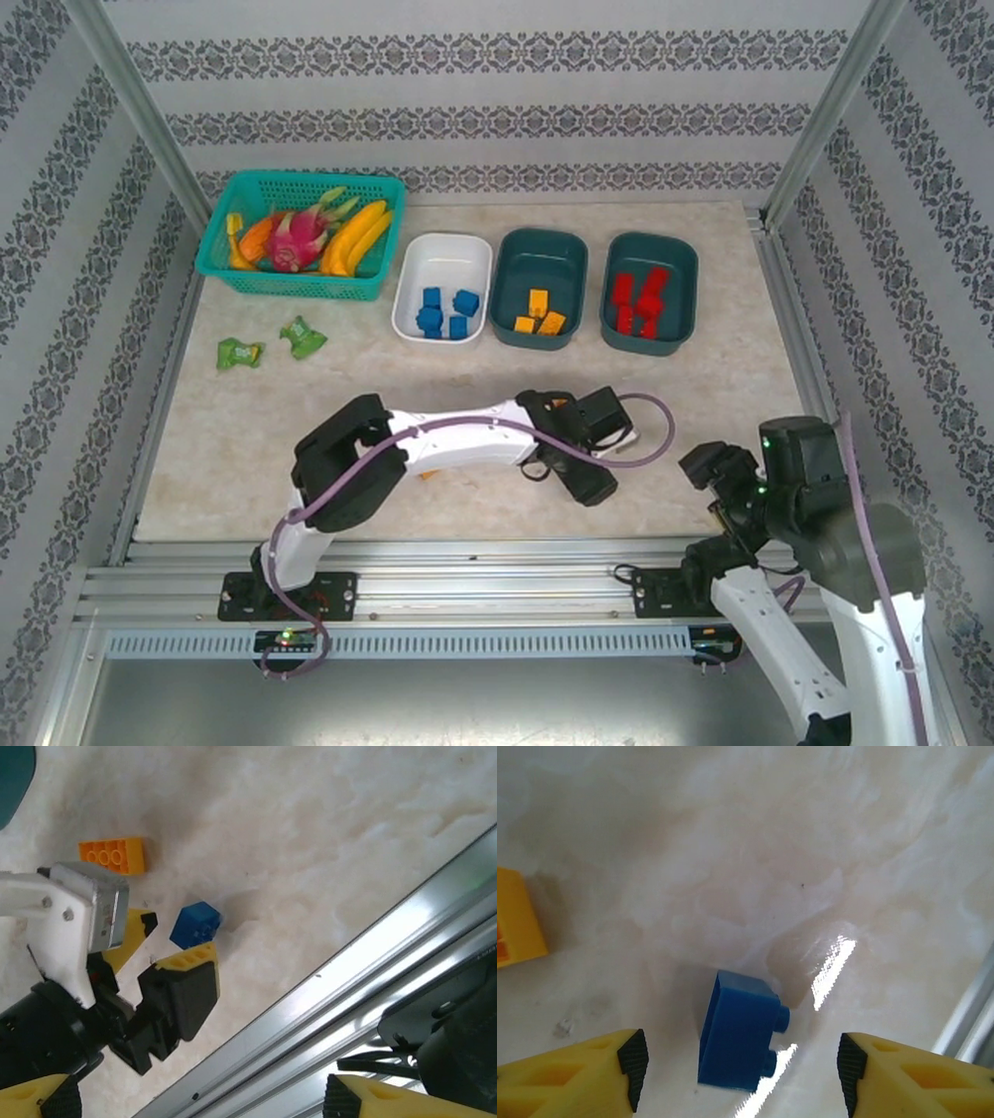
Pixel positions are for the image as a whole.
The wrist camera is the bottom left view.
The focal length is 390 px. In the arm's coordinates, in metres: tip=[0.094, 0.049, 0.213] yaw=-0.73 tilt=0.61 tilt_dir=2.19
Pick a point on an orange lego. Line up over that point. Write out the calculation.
Orange lego: at (114, 853)
Where the gripper would land: (376, 916)
Gap right in the image ≈ -0.216 m
Gap up in the image ≈ 0.031 m
Image right, in the arm's axes = (cos(yaw), sin(yaw)) = (cos(-0.73), sin(-0.73)) = (0.745, -0.667)
Image up, in the arm's axes = (-sin(yaw), cos(yaw)) = (0.667, 0.745)
Move = gap right × image right + gap up × image up = -0.216 × (0.745, -0.667) + 0.031 × (0.667, 0.745) = (-0.140, 0.167) m
New position = tip + move = (0.094, 0.049) + (-0.140, 0.167) = (-0.046, 0.216) m
Distance to move = √((-0.140)² + 0.167²) = 0.218 m
Lined up before moving (within 0.02 m)? 0.218 ≥ 0.02, so no
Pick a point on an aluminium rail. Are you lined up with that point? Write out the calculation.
Aluminium rail: at (360, 1001)
Where the gripper would land: (376, 916)
Gap right in the image ≈ -0.004 m
Gap up in the image ≈ -0.066 m
Image right, in the arm's axes = (cos(yaw), sin(yaw)) = (cos(-0.73), sin(-0.73)) = (0.745, -0.667)
Image up, in the arm's axes = (-sin(yaw), cos(yaw)) = (0.667, 0.745)
Move = gap right × image right + gap up × image up = -0.004 × (0.745, -0.667) + (-0.066) × (0.667, 0.745) = (-0.047, -0.047) m
New position = tip + move = (0.094, 0.049) + (-0.047, -0.047) = (0.047, 0.002) m
Distance to move = √((-0.047)² + (-0.047)²) = 0.066 m
Lined up (within 0.02 m)? 0.066 ≥ 0.02, so no
